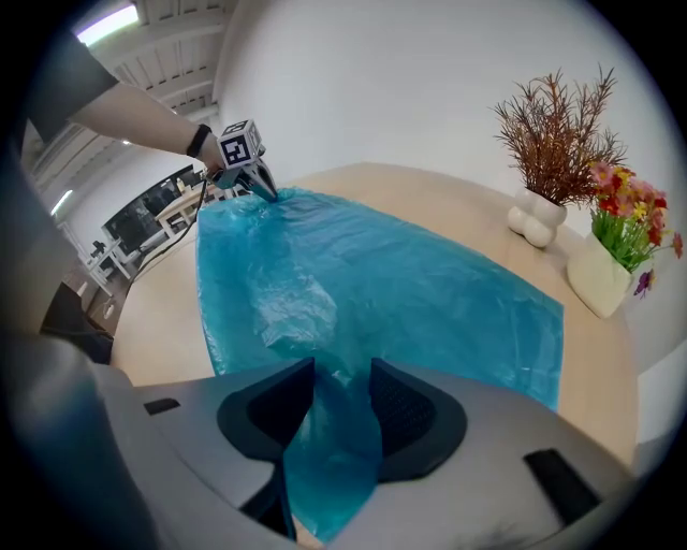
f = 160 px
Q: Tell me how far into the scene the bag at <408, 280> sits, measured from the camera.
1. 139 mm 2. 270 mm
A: 1
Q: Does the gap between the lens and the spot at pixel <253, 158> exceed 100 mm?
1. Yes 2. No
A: 1
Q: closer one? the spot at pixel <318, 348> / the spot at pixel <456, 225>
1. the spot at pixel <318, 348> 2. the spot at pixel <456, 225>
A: 1
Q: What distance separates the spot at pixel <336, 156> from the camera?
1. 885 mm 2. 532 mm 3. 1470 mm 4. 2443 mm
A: 1
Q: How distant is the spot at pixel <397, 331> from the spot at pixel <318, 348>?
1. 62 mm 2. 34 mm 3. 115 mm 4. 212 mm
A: 1
